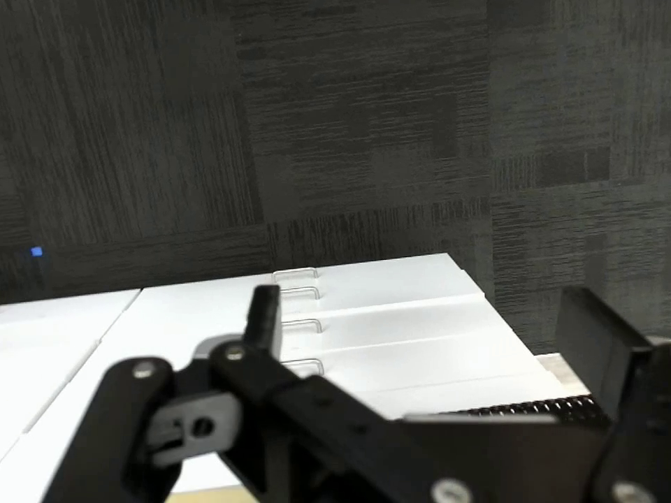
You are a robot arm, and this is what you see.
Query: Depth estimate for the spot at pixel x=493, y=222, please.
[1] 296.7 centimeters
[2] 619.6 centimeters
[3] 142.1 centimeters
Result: [3]
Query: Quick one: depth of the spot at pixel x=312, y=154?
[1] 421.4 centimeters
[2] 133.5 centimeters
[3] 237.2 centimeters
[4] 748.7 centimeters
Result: [2]
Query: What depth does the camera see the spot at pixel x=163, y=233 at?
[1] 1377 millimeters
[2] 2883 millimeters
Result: [1]
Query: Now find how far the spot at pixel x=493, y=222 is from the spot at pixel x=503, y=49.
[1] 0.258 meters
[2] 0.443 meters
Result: [2]
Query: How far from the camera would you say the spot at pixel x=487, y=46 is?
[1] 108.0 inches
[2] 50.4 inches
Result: [2]
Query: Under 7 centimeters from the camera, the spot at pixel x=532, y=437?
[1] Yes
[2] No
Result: [2]
